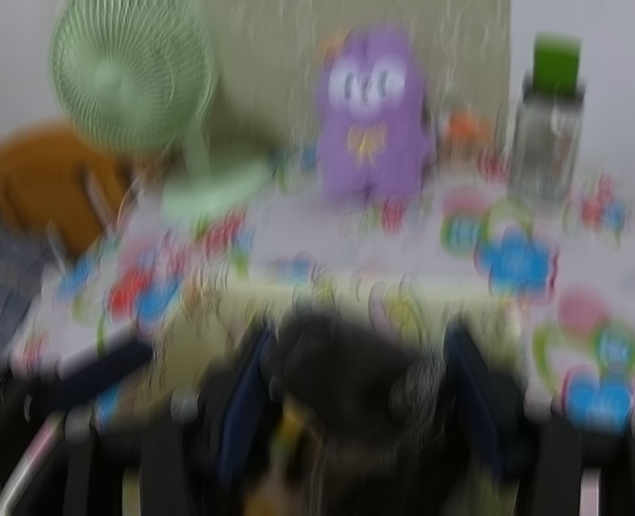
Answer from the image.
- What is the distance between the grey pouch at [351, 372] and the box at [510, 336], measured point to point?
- 4.5 in
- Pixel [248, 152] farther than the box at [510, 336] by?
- 15.6 in
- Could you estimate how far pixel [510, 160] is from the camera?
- 15.0 in
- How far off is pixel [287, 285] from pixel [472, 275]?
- 7.6 in
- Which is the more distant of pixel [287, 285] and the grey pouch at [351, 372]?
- pixel [287, 285]
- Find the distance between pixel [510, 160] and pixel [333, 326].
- 15.1 in
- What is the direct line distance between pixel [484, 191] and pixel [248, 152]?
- 13.7 in
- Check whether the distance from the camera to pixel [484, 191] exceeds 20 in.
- nope
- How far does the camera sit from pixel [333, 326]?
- 3.6 in
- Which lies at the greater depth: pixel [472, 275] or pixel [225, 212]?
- pixel [225, 212]
